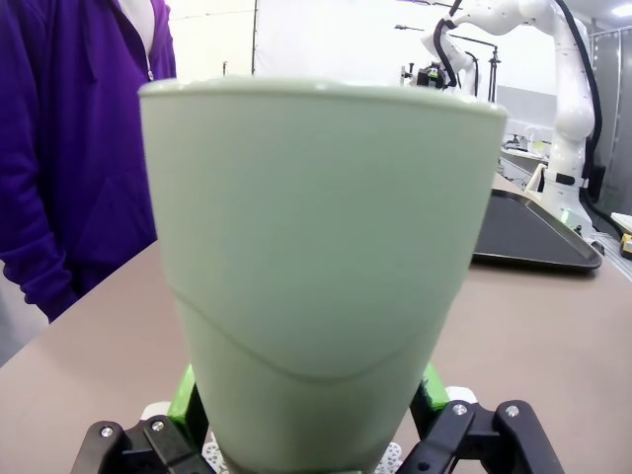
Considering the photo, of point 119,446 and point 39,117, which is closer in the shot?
point 119,446

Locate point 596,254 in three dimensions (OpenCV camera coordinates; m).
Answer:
(0.373, 0.017, 0.368)

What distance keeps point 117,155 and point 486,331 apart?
513 millimetres

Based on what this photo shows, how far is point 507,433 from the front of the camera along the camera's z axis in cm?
8.1

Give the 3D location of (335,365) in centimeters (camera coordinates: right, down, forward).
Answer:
(0.4, 2.6, 7.2)

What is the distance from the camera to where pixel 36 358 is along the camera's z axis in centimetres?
18.8

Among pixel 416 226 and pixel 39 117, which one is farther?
pixel 39 117

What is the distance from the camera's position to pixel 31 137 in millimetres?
363

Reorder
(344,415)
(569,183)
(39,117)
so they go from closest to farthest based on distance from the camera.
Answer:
(344,415) < (39,117) < (569,183)

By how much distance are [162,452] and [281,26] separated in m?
3.666

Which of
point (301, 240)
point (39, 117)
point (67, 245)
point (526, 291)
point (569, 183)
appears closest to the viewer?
point (301, 240)

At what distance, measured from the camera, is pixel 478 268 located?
0.355 m

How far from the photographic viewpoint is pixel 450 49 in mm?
970

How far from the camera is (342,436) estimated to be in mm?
87

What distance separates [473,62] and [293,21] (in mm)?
1901

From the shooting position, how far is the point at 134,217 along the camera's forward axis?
19.90 inches

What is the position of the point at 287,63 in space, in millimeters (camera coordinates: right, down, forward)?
(-252, -1707, 3156)

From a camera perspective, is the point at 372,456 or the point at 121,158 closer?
the point at 372,456

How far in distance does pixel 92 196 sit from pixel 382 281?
508 millimetres

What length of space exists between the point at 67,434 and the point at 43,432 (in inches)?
0.67

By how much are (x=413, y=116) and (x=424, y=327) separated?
1.81 inches

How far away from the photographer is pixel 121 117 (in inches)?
18.09

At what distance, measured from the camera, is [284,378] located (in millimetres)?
74
